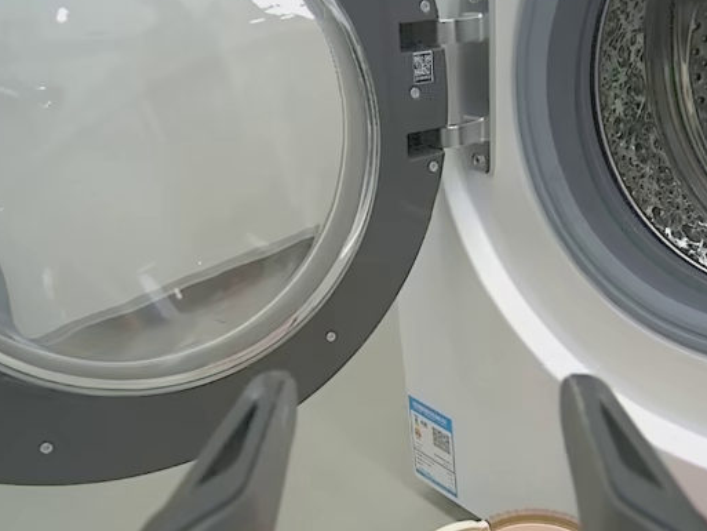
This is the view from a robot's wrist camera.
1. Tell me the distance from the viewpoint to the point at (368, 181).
15.1 inches
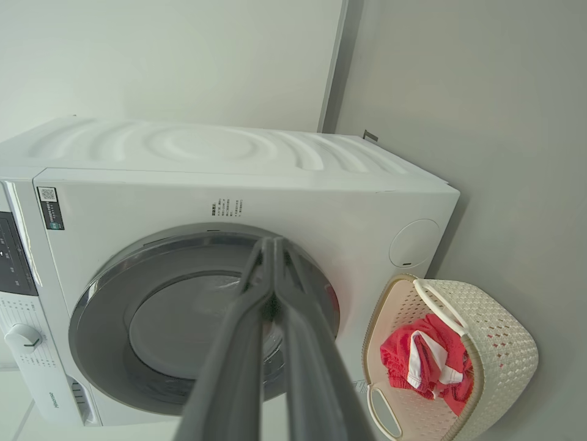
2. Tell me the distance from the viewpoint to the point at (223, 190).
16.7 inches
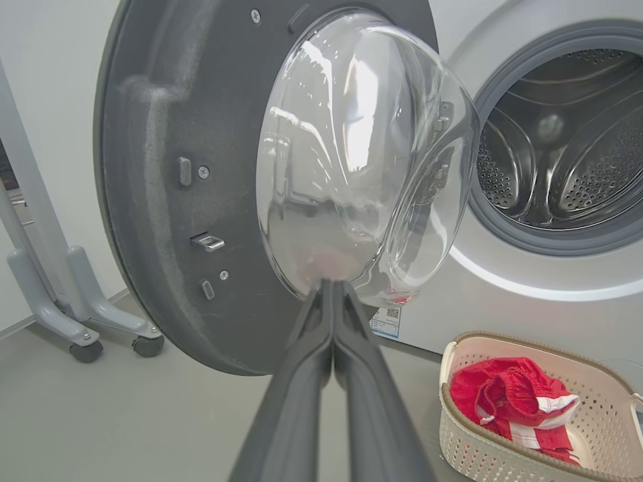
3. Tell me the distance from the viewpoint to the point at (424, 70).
11.4 inches
